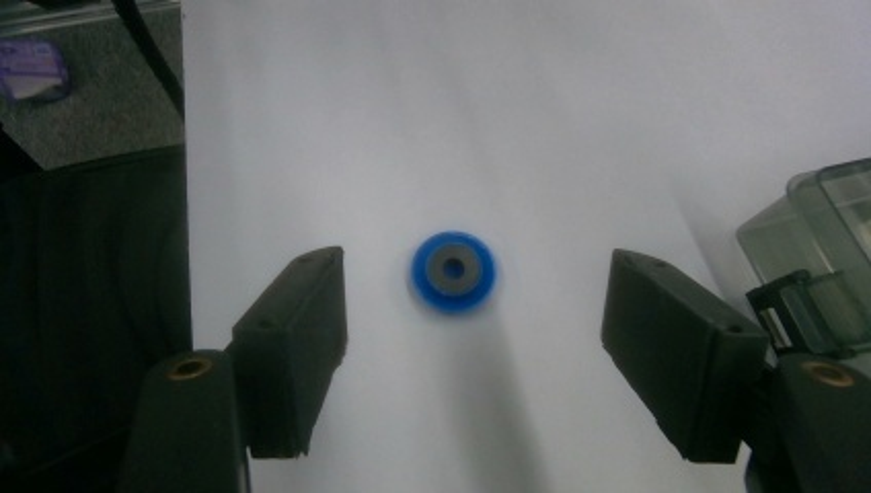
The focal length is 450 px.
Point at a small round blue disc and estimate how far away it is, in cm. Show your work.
Location: (452, 263)
Opposite edges: (411, 273), (494, 273)
Size in pixels = 494 - 411 = 83 px
True size ≈ 2.8 cm
Depth = focal length · true size / size in pixels = 450 · 2.8 / 83 = 15.2 cm
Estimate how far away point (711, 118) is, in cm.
18.8
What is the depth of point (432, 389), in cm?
14.5
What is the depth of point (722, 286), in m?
0.160
